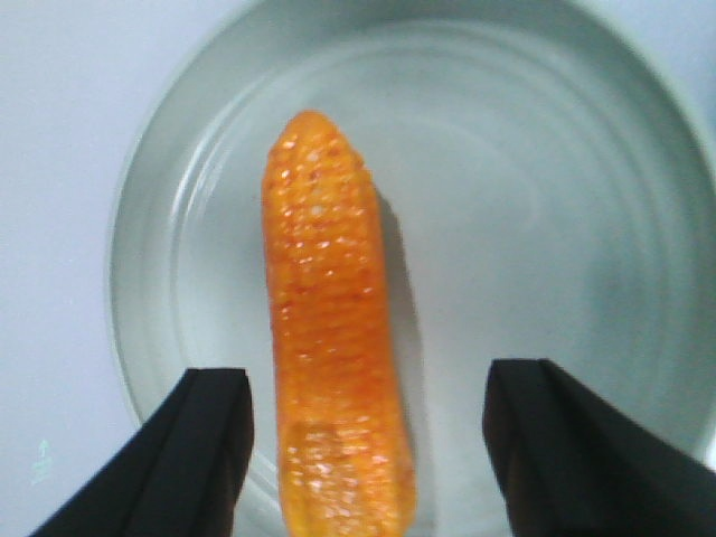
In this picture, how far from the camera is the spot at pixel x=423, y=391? 18.4 cm.
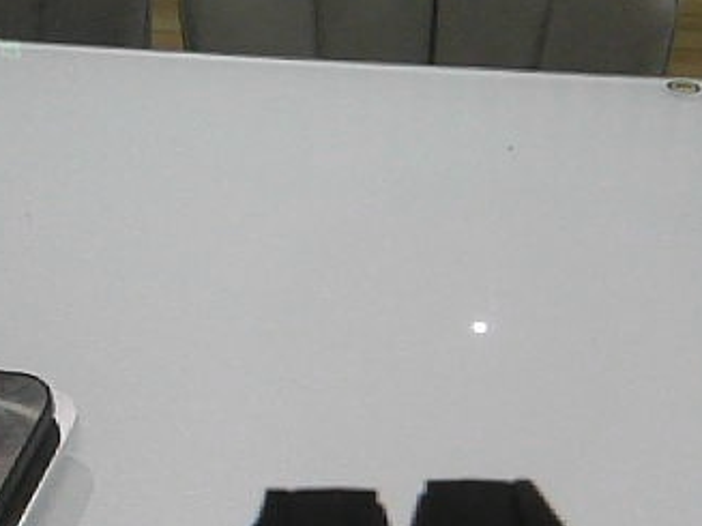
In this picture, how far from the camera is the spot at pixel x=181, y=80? 80.2 cm.
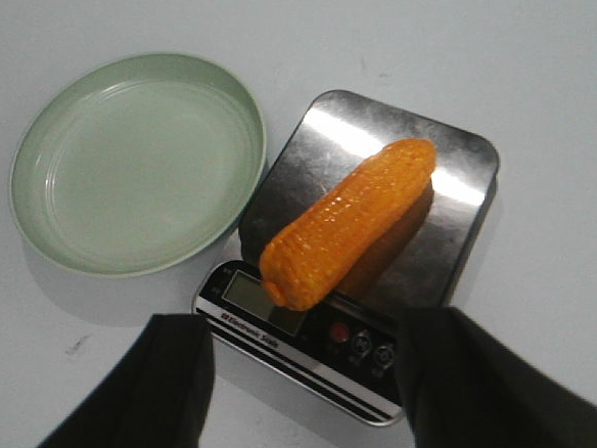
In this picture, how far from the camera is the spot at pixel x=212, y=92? 41.1 cm.
